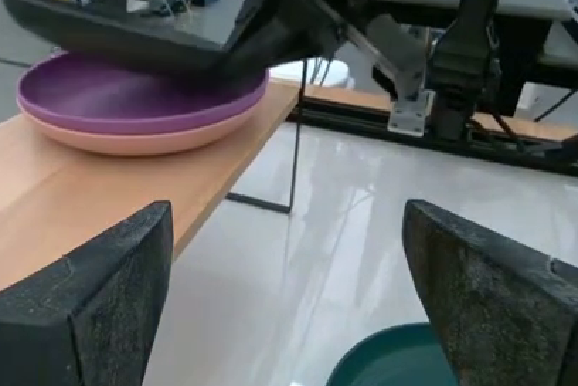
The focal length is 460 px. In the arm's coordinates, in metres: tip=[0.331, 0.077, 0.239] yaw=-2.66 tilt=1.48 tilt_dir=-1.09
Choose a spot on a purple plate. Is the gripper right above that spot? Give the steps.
Purple plate: at (145, 100)
Going straight down, the gripper lands: below the picture
Gap right in the picture ≈ -0.090 m
Gap up in the picture ≈ 0.255 m
Picture right, in the arm's axes = (cos(yaw), sin(yaw)) = (cos(-2.66), sin(-2.66)) = (-0.886, -0.463)
Picture up, in the arm's axes = (-sin(yaw), cos(yaw)) = (0.463, -0.886)
Move = gap right × picture right + gap up × picture up = -0.090 × (-0.886, -0.463) + 0.255 × (0.463, -0.886) = (0.198, -0.184) m
Goal = tip + move = (0.331, 0.077) + (0.198, -0.184) = (0.529, -0.107) m
Length of the move = √(0.198² + (-0.184)²) = 0.270 m
Lined up (within 0.02 m)? 0.270 ≥ 0.02, so no
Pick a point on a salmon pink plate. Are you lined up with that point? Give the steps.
Salmon pink plate: at (136, 141)
Going straight down, the gripper lands: below the picture
Gap right in the picture ≈ -0.079 m
Gap up in the picture ≈ 0.175 m
Picture right, in the arm's axes = (cos(yaw), sin(yaw)) = (cos(-2.66), sin(-2.66)) = (-0.886, -0.463)
Picture up, in the arm's axes = (-sin(yaw), cos(yaw)) = (0.463, -0.886)
Move = gap right × picture right + gap up × picture up = -0.079 × (-0.886, -0.463) + 0.175 × (0.463, -0.886) = (0.151, -0.118) m
Goal = tip + move = (0.331, 0.077) + (0.151, -0.118) = (0.482, -0.041) m
Length of the move = √(0.151² + (-0.118)²) = 0.192 m
Lined up (within 0.02 m)? 0.192 ≥ 0.02, so no
